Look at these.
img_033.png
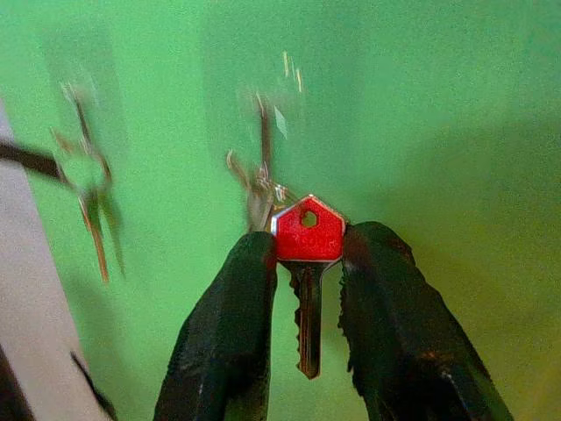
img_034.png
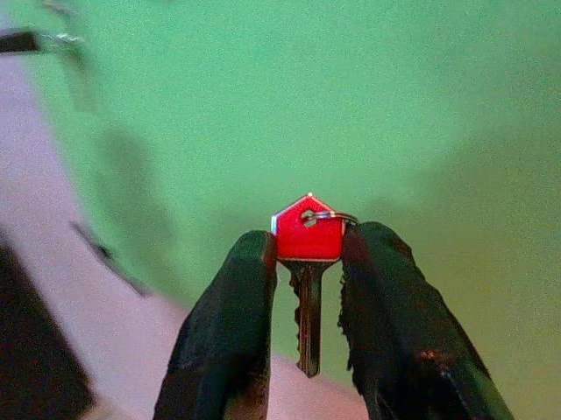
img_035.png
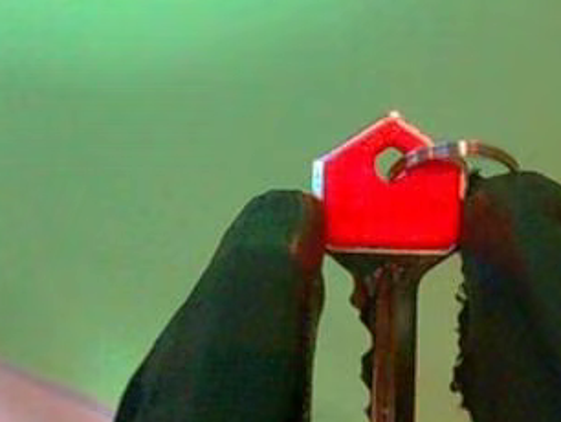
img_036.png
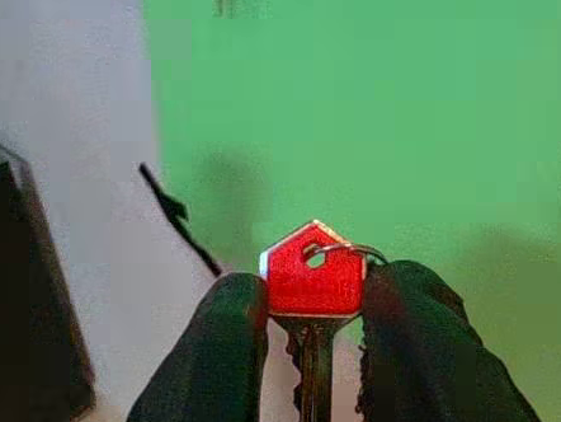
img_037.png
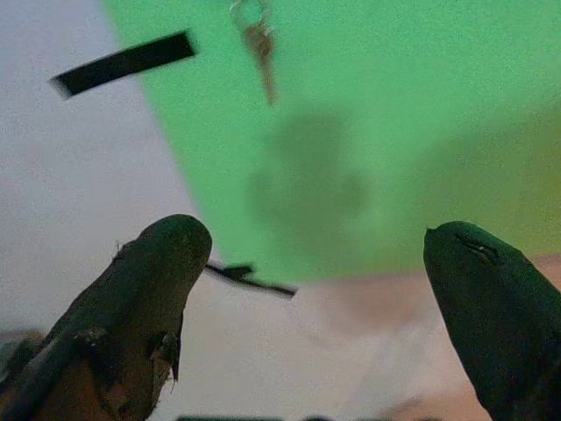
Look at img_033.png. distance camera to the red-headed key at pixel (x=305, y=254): 4.3 inches
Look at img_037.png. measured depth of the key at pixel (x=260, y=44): 8.6 inches
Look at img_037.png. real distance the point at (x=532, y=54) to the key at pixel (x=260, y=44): 6.4 inches
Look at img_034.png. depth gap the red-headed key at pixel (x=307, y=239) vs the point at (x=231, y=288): 1.3 inches
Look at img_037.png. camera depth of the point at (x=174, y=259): 3.2 inches
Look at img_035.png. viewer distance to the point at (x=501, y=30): 4.9 inches
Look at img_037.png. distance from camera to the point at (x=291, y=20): 8.2 inches
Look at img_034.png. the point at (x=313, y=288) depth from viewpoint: 4.3 inches
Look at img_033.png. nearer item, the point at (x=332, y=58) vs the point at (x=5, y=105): The point at (x=332, y=58)
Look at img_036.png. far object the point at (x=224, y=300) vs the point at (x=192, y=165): The point at (x=192, y=165)
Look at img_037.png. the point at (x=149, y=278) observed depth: 2.8 inches
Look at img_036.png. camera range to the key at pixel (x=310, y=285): 4.2 inches
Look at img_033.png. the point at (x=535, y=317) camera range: 3.2 inches
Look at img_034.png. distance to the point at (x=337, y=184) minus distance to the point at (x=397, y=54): 1.7 inches
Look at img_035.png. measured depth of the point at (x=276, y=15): 5.8 inches
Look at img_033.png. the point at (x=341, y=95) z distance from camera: 3.4 inches
